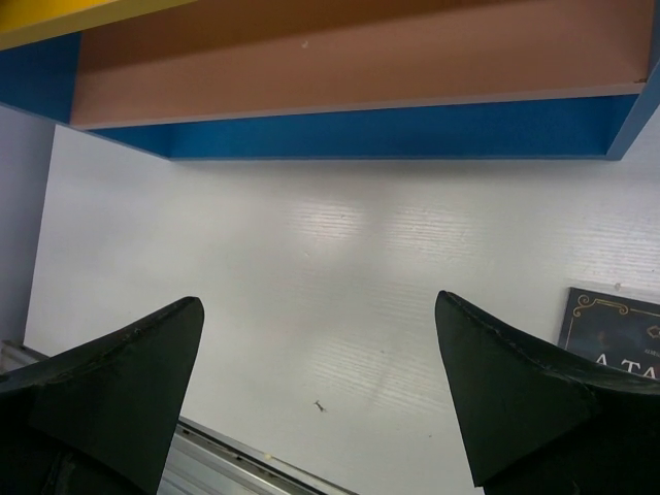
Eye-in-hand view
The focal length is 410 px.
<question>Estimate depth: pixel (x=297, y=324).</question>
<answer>Somewhere near 0.437 metres.</answer>
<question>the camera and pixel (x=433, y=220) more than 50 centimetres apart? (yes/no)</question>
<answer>no</answer>
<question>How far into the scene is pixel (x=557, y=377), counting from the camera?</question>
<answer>Roughly 0.070 metres.</answer>
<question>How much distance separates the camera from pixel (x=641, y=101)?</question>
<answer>Depth: 0.212 metres.</answer>
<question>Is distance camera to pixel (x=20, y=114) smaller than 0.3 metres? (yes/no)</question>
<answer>no</answer>
